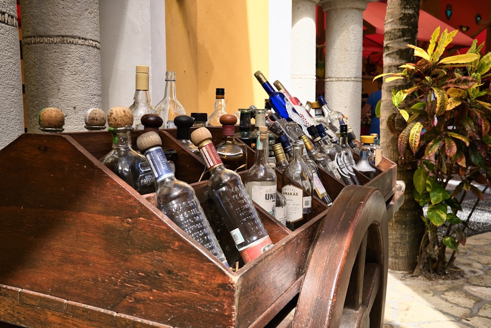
[request] Could a parallel gripper set to 13 centimeters close around the white bottle label seen at column 295, row 203?
[reply] yes
[request] would the glass bottle seen at column 177, row 197 be more than 4 centimeters across
[reply] yes
[request] How far does the glass bottle seen at column 177, row 197 extend at its longest? No need to be exact. Tell me briefly.
[reply] Around 31 centimeters, longest side.
[request] width of the clear glass bottle seen at column 232, row 201? No need to be exact. Tell me briefly.
[reply] 7 centimeters or so.
[request] Range to the blue glass bottle seen at column 273, row 96? No need to be exact. Tell me briefly.
[reply] 216 centimeters from the camera.
